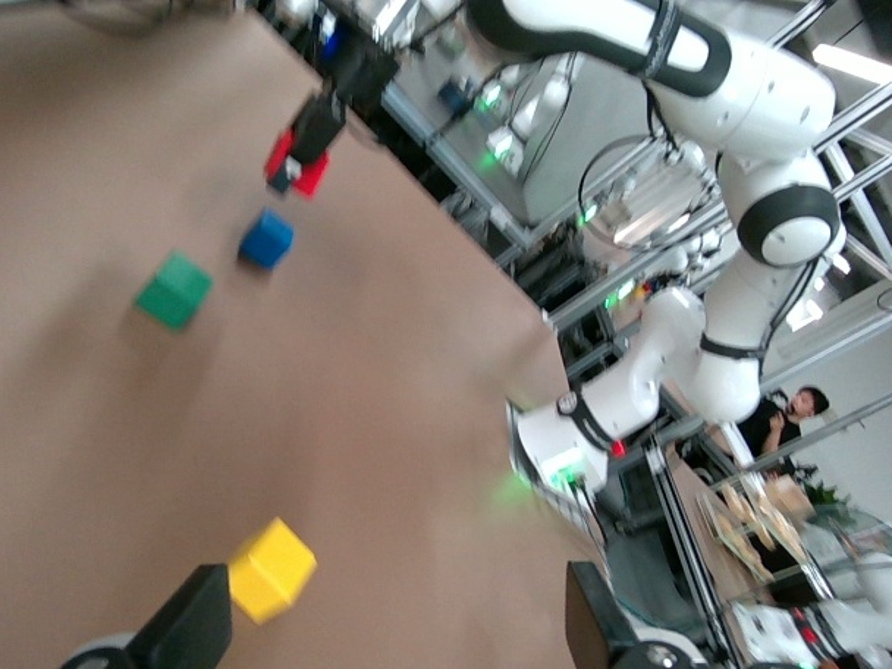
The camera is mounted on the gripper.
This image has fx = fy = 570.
### What is the remaining forward travel for the fingers to reach the block located at (270, 571) in cm? No need to be exact.
28 centimetres

### Relative to the gripper, is the block located at (270, 571) on the left? (yes/no)
yes

